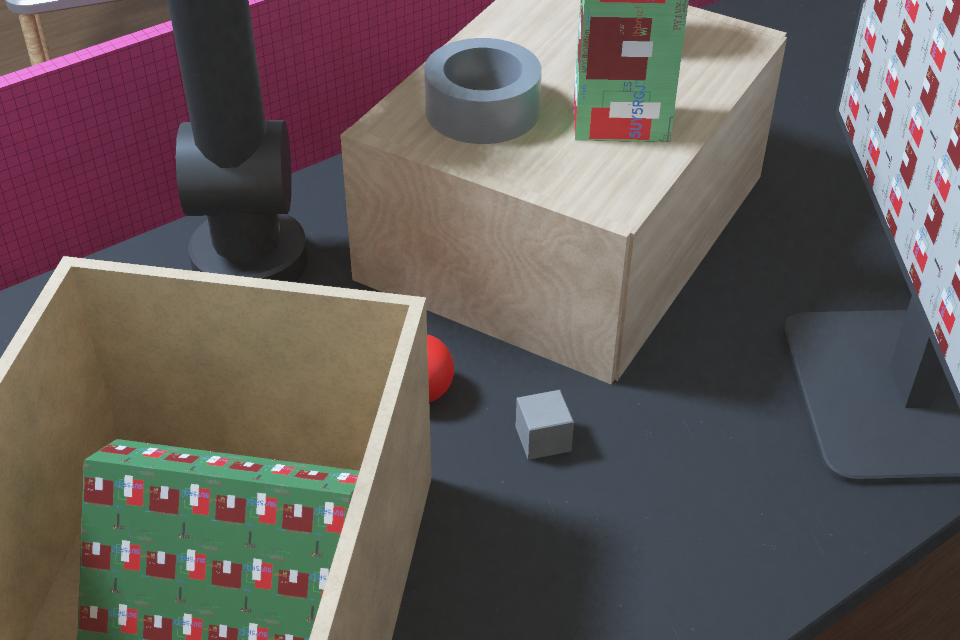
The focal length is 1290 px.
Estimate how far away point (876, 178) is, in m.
1.250
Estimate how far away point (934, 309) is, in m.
1.111
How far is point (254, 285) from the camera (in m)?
1.021
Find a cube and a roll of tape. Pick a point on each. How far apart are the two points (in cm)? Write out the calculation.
Cube: pixel (544, 424), depth ≈ 115.4 cm
Roll of tape: pixel (482, 107), depth ≈ 119.5 cm
Difference in the image plane ≈ 29.7 cm
Depth difference = 119.5 − 115.4 = 4.1 cm
Total distance = √(difference in the image plane² + depth difference²) = √(29.7² + 4.1²) = 30.0 cm
